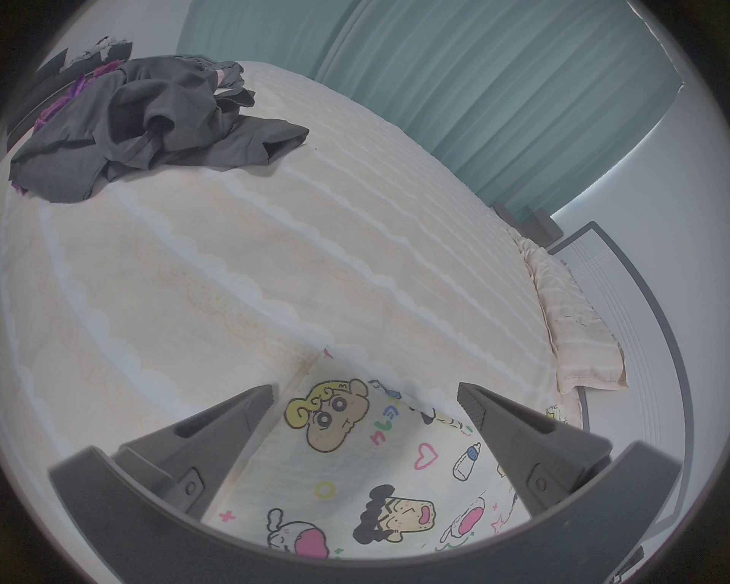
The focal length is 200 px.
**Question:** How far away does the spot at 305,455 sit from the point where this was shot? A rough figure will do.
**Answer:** roughly 3 inches

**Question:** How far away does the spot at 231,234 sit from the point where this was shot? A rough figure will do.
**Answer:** roughly 5 inches

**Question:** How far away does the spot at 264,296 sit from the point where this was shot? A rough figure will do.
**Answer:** roughly 5 inches

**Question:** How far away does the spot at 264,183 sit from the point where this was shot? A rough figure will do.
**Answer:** roughly 7 inches

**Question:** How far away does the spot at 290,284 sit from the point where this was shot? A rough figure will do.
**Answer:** roughly 5 inches

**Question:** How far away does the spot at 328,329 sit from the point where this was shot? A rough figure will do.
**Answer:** roughly 5 inches

